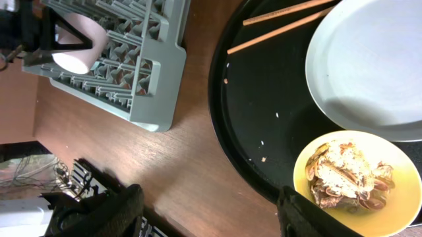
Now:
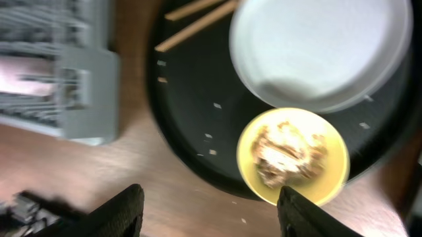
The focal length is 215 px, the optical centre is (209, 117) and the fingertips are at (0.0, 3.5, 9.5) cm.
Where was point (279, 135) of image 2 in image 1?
[341, 157]
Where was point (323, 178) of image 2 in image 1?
[383, 212]
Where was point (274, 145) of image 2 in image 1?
[334, 166]
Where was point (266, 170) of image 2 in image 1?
[321, 190]
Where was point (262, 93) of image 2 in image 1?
[329, 111]
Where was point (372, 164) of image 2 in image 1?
out of view
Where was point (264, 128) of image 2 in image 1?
[326, 147]
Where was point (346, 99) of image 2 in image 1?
out of view
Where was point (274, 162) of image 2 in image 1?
[331, 183]
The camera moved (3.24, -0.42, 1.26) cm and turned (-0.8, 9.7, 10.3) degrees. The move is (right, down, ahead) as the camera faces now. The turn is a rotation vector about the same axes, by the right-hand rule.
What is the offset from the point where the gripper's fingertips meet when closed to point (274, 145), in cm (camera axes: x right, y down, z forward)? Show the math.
In image 1: (334, 166)
Lens distortion: small
Without the rotation = (334, 166) rotated by (0.8, -9.7, -10.3) degrees = (295, 141)
Disparity in x = 295 - 274 = 21 px
Pixels from centre = 295 - 209 = 86 px
Depth = (focal length · move right - pixels from centre · move ahead) / disparity = (215 · 3.24 - 86 · 1.26) / 21 = (696.6 - 108.36) / 21 = 588.24 / 21 = 28.0 cm
Right of the camera = (x - centre x) · depth / focal length = (274 - 209) · 28.0 / 215 = 8.5 cm
Down from the camera = (y - centre y) · depth / focal length = (145 - 117) · 28.0 / 215 = 3.6 cm
From the fingertips = (right, down, depth) - fingertips = (8.5, 3.6, 28.0) - (0.0, 3.5, 9.5) = (8.5, 0.1, 18.5) cm
Is that point where the fingertips would close? no
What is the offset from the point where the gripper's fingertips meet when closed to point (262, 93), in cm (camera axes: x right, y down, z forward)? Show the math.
In image 1: (329, 111)
Lens distortion: small, but the parallax is too slight for a reliable depth
Depth ≈ 28.9 cm
Right of the camera = (x - centre x) · depth / focal length = (262 - 209) · 28.9 / 215 = 7.1 cm
Down from the camera = (y - centre y) · depth / focal length = (93 - 117) · 28.9 / 215 = -3.2 cm
From the fingertips = (right, down, depth) - fingertips = (7.1, -3.2, 28.9) - (0.0, 3.5, 9.5) = (7.1, -6.7, 19.4) cm
Is that point where the fingertips would close? no
